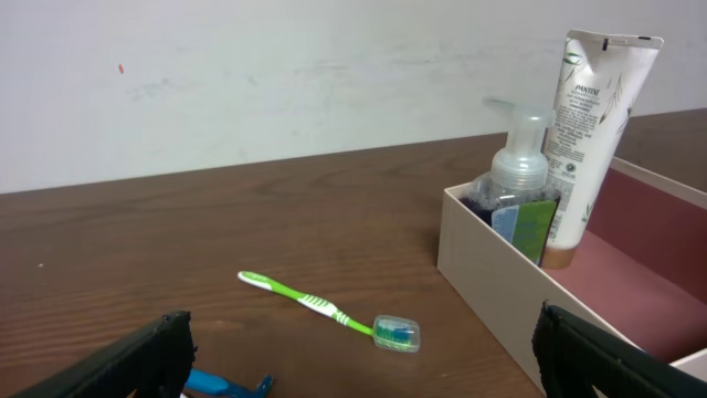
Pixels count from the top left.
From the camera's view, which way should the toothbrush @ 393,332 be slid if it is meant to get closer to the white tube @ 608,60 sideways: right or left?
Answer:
right
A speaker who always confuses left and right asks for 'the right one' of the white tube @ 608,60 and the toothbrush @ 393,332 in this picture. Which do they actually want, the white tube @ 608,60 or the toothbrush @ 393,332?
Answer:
the toothbrush
